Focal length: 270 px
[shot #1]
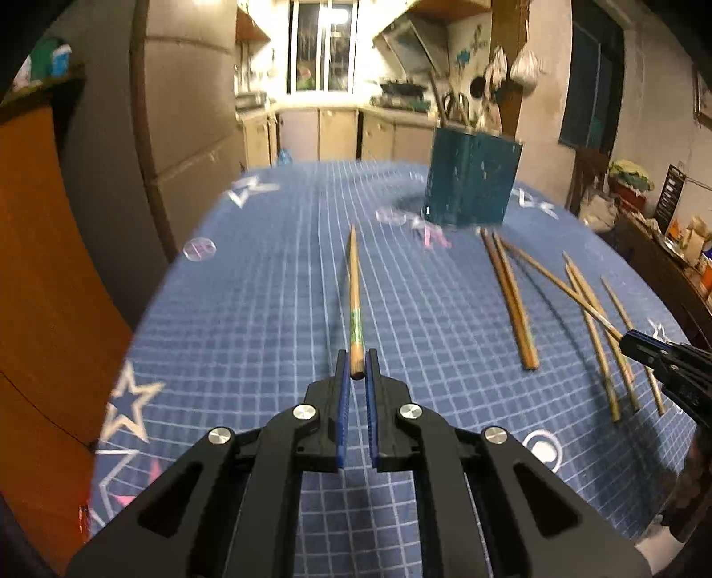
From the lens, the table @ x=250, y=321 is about 21.0 centimeters away.
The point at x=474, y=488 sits 5.9 centimeters from the camera.
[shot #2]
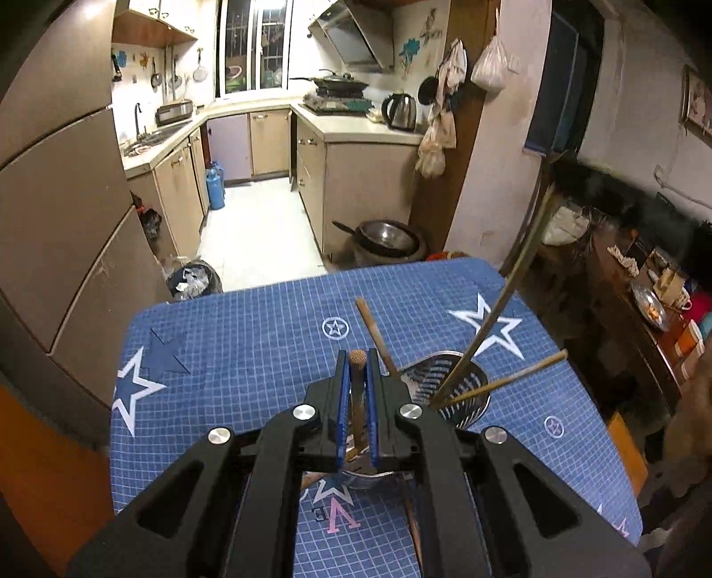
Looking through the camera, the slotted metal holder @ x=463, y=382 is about 24.1 centimeters away.
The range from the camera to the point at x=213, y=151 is 200.9 centimeters.
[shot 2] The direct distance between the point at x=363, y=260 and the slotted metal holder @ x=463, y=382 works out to 109.0 centimeters.
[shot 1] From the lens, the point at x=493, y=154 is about 29.1 centimeters away.
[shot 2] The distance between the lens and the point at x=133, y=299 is 60.4 centimeters.
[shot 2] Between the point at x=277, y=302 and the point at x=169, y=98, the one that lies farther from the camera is the point at x=169, y=98.
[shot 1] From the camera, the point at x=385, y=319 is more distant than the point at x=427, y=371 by 3.7 centimeters.
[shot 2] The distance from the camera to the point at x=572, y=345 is 110.3 centimeters.
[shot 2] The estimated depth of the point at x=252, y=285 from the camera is 145.5 centimeters.
